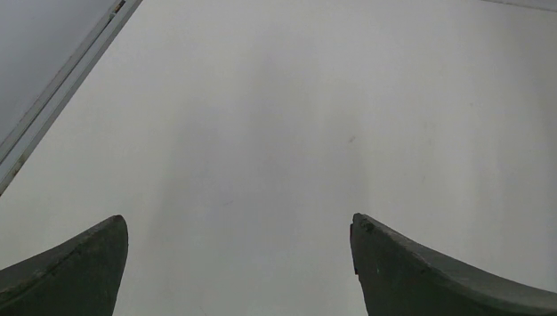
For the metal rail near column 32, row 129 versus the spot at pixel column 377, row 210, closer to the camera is the spot at pixel column 377, row 210.
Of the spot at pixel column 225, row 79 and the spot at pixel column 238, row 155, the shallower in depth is the spot at pixel column 238, row 155.
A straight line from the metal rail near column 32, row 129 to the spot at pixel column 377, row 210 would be 30.9 centimetres long.
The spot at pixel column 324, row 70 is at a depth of 37.4 centimetres.
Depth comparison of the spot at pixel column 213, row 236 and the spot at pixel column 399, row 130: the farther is the spot at pixel column 399, row 130.
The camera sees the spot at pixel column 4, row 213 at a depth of 25.2 centimetres.
